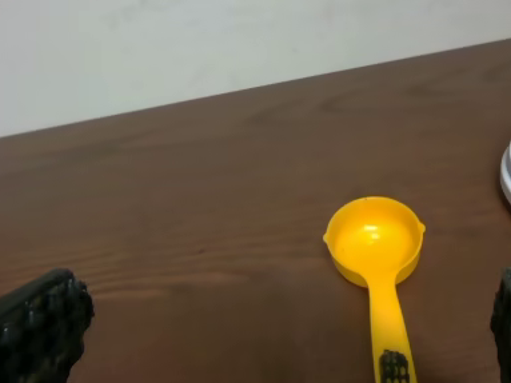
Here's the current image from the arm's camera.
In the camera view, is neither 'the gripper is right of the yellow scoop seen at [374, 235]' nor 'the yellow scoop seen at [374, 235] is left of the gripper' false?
No

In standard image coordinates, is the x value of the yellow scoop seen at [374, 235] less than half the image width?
No

